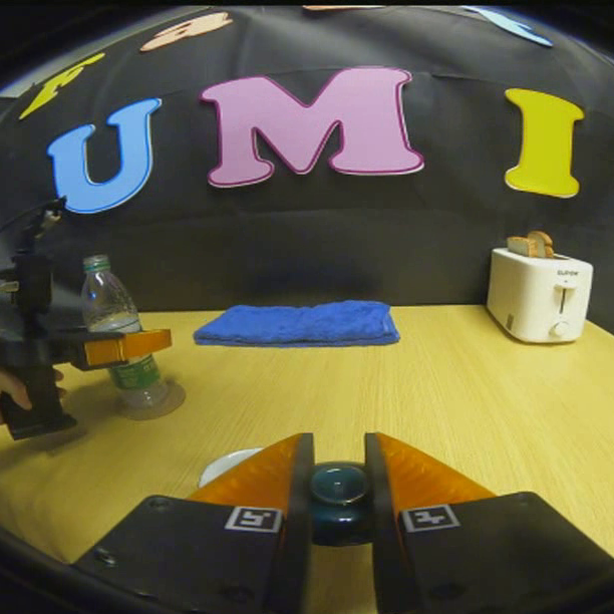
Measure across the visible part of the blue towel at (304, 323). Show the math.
True span ≈ 36.8 cm
Edges: (202, 326), (392, 322)
Span in pixels = sqrt((392 - 202)^2 + (326 - 322)^2) = 190 px
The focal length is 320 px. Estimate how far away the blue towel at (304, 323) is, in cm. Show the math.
Distance = focal length * true span / span in pixels = 320 * 36.8 / 190 = 62.0 cm
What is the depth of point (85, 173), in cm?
50.7
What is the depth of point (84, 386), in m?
0.406
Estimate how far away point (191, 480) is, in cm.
24.1
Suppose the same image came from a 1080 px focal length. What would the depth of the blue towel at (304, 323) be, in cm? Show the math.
Distance = focal length * true span / span in pixels = 1080 * 36.8 / 190 = 209.2 cm
